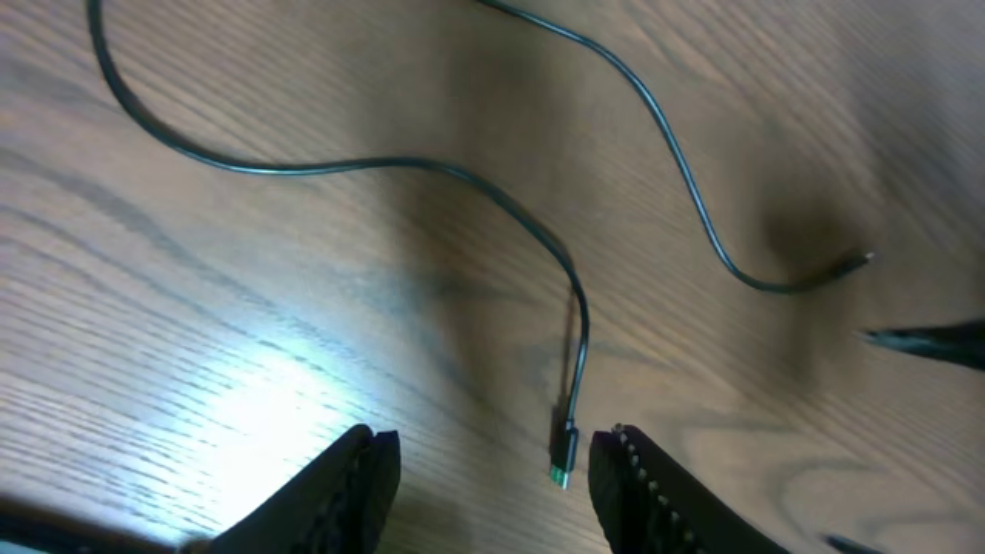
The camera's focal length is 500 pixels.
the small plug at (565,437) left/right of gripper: right
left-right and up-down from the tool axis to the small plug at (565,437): right by 44 millimeters and down by 155 millimeters
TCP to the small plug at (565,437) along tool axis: 165 millimeters
